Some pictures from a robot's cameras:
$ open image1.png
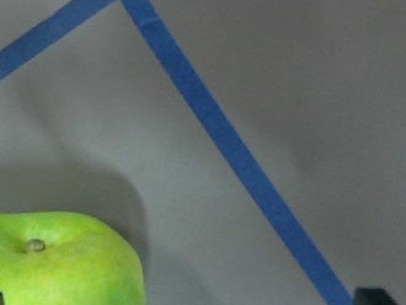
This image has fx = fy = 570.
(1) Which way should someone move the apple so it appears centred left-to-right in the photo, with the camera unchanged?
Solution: Right
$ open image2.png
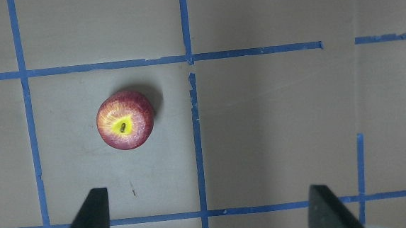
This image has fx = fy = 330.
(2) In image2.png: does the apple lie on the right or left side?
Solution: Left
